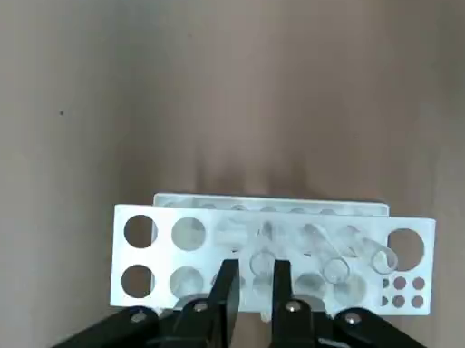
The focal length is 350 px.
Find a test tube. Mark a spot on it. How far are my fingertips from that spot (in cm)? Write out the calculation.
Where the fingertips would meet: pixel (257, 279), depth ≈ 15.6 cm
Test tube: pixel (334, 268), depth ≈ 24.0 cm
Ahead = object depth - fingertip depth = 24.0 - 15.6 = 8.4 cm
Right of the fingertips ≈ 4.7 cm
Down from the fingertips ≈ 2.0 cm
Distance = √(ahead² + right² + down²) = √(8.4² + 4.7² + 2.0²) = 9.8 cm
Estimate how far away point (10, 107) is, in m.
0.322
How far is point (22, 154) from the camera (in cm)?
32.3
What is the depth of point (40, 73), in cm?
32.3
